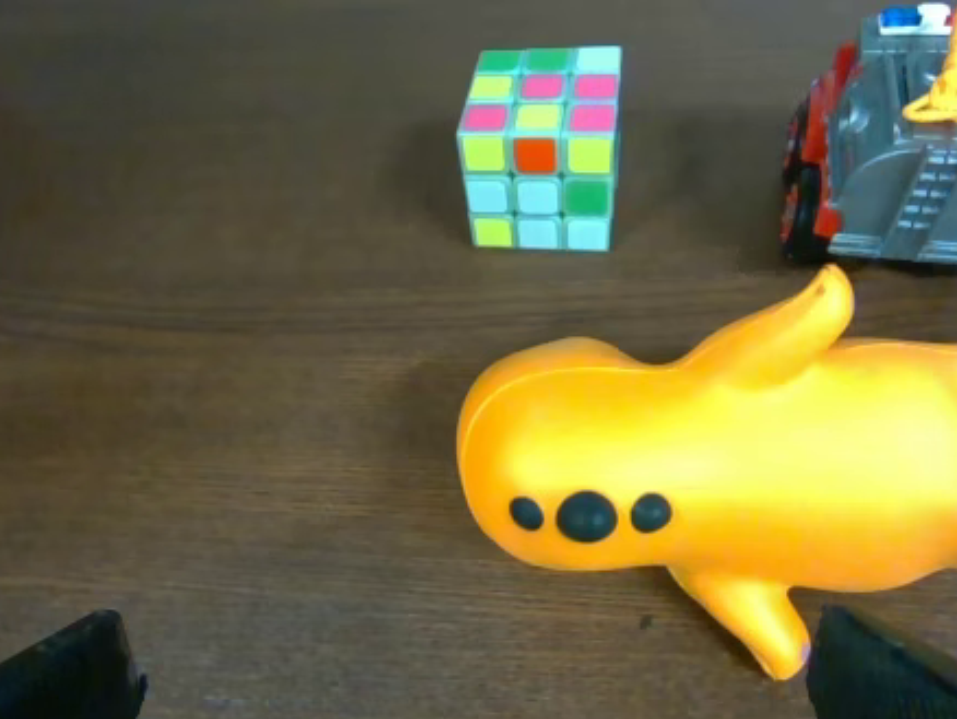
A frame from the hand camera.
Prompt: To start with the leftmost of the two items in the image, which should the arm pick up, the colour cube @ [538, 123] or the toy truck?
Response: the colour cube

Prompt: If a marble started at the toy truck and rolled straight toward the right edge of the photo, would it cross the photo's centre line?
Response: no

Prompt: To pan the camera from the colour cube @ [538, 123] toward the yellow toy animal, which way should it not turn, right or left?
Response: left

Prompt: If the image gets a direction arrow showing which way the gripper must move to reach the yellow toy animal, does it point right or left?
Response: right

Prompt: Would the yellow toy animal need a longer hook than the colour cube @ [538, 123] to pull it in to the camera?
Response: no

